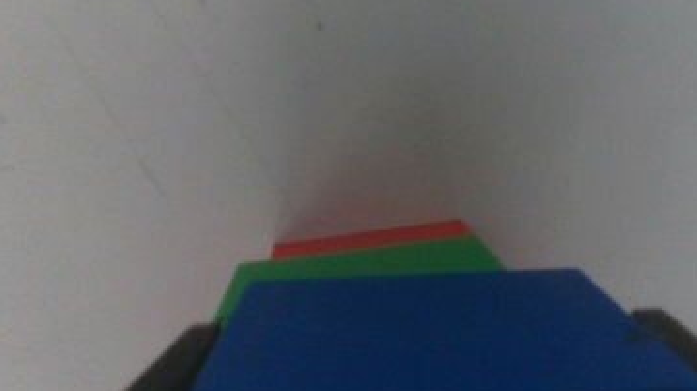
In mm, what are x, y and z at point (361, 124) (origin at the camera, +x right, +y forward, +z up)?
(3, 225, 18)

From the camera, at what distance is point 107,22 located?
21.9cm

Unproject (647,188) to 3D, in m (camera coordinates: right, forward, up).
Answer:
(0.080, 0.230, 0.002)

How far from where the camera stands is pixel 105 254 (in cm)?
22.7

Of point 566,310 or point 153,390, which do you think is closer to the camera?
point 153,390

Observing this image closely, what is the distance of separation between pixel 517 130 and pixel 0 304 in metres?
0.138

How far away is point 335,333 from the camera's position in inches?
4.65

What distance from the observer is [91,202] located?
22.5 cm

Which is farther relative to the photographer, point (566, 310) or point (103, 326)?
point (103, 326)

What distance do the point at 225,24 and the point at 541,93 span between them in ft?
0.271

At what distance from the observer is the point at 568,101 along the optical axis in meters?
0.226

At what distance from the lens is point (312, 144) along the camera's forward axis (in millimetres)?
225

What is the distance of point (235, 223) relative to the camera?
0.227m

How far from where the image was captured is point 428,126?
225mm

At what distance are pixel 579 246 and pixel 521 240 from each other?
16 millimetres

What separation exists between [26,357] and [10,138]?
56 millimetres

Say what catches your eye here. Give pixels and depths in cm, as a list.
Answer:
- blue cube (446, 384): 9.8 cm

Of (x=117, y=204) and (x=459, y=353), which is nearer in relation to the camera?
(x=459, y=353)
